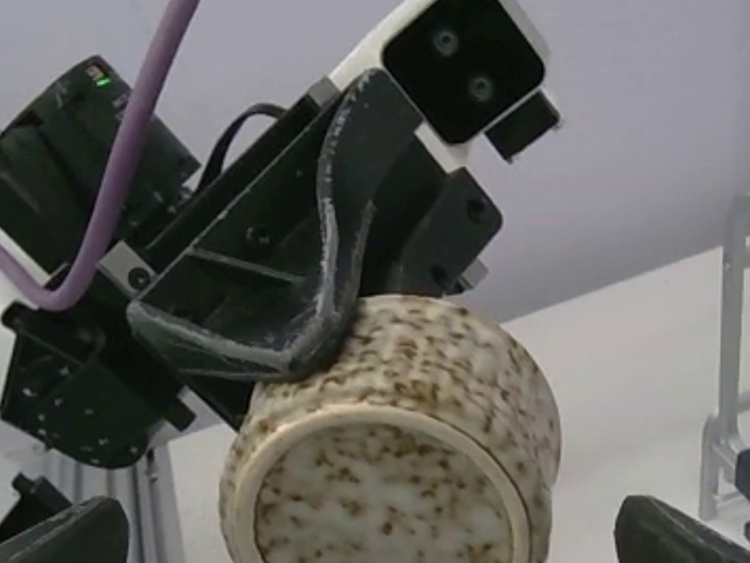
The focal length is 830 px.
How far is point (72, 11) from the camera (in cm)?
61.8
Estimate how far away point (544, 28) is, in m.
0.728
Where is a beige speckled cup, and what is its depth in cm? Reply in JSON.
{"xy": [384, 492], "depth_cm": 15.4}
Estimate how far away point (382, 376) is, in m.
0.146
